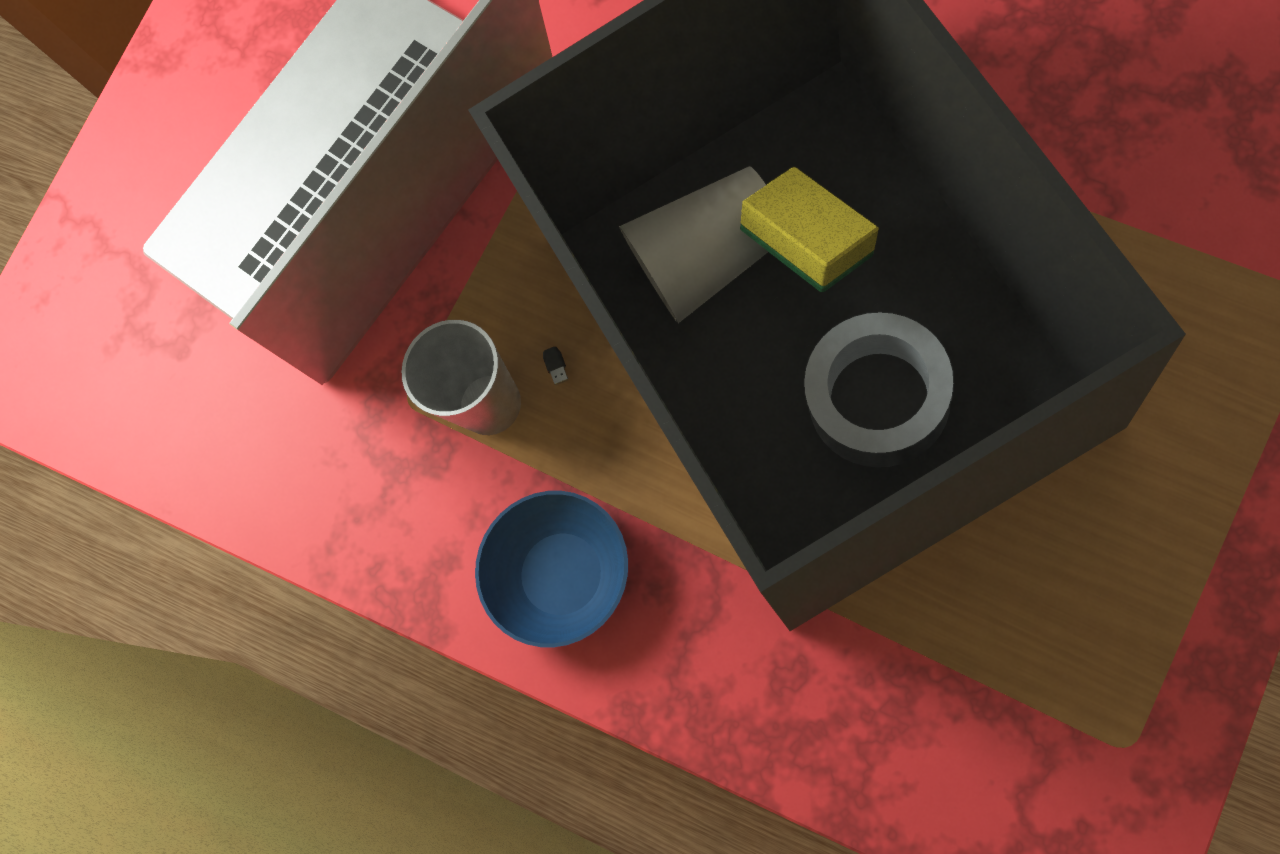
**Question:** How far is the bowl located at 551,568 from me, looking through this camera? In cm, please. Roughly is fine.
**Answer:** ~105 cm

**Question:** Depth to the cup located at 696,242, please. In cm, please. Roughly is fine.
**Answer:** ~101 cm

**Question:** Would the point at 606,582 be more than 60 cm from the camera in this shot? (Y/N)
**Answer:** Y

